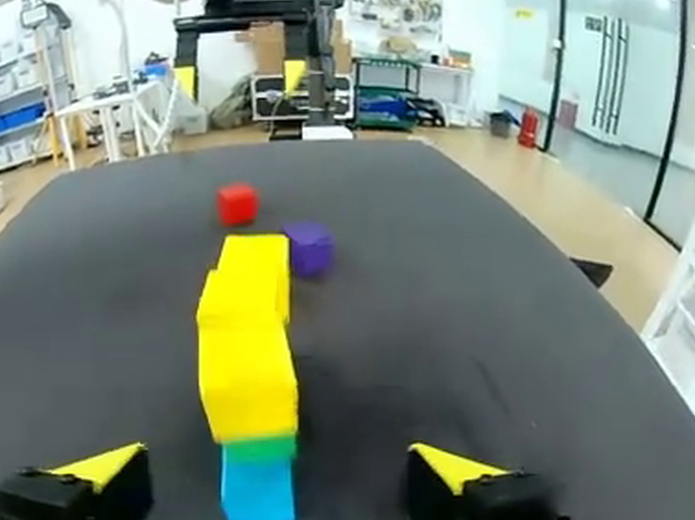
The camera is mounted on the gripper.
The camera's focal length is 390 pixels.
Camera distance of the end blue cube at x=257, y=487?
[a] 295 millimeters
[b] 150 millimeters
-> b
